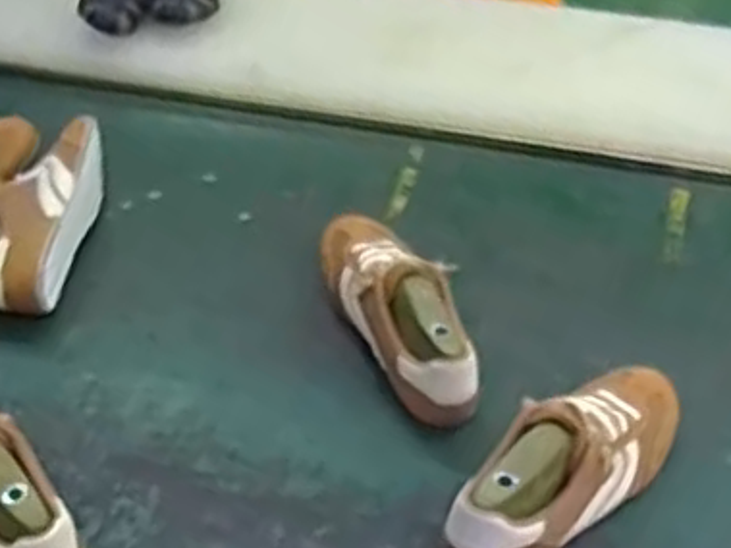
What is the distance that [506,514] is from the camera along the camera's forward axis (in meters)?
0.72

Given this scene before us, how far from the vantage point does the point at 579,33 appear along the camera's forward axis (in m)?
1.18

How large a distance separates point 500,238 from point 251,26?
16.02 inches

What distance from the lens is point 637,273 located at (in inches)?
39.98

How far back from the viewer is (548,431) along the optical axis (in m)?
0.75

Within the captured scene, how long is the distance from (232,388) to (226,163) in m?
0.32

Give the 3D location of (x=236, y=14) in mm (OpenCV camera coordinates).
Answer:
(-147, -283, 1251)

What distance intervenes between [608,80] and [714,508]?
51.5 cm

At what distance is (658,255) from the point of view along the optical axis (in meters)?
1.04

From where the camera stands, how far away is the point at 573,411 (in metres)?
0.77

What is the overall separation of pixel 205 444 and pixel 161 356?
0.378 feet

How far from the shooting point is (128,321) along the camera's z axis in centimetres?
94.6

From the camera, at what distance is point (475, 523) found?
2.326 feet

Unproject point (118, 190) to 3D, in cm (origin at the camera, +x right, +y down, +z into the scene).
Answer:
(-24.7, -8.0, 108.4)

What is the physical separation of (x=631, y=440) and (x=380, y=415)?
0.19 m

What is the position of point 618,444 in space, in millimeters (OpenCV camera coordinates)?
(181, 125, 787)

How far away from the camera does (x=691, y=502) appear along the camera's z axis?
810mm

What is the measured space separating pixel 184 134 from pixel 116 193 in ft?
0.43
